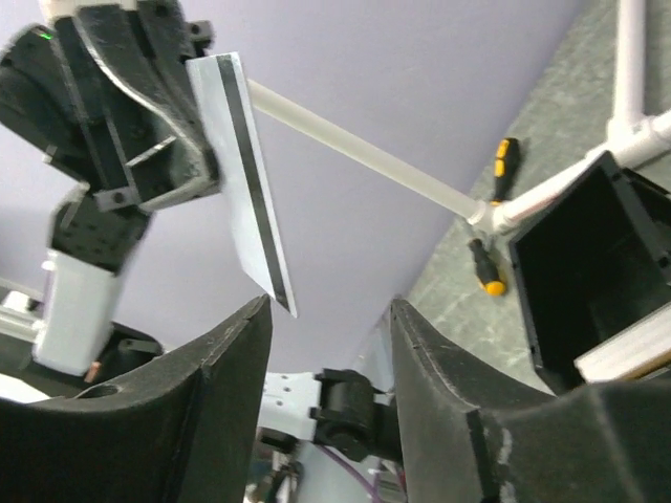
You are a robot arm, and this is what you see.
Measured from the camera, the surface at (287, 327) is 0.839 metres away.
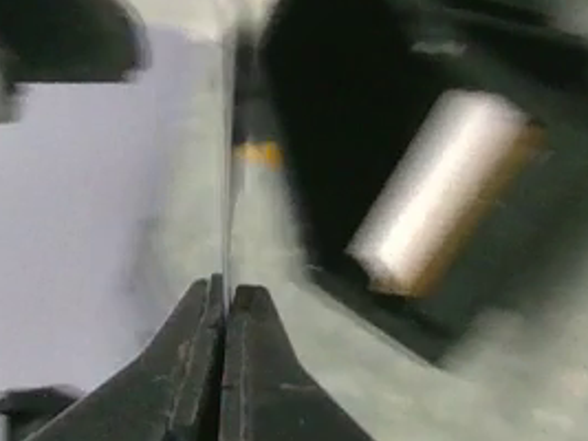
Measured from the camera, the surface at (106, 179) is 0.824 metres away.
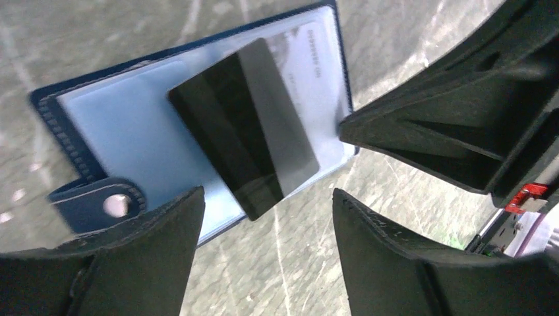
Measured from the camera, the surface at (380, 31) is 0.196 metres away.
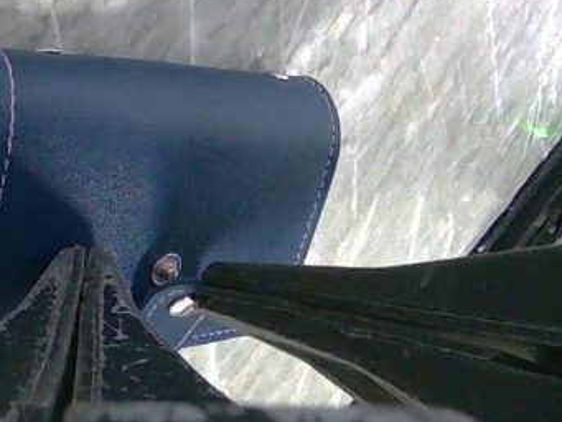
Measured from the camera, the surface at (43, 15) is 0.140 metres away.
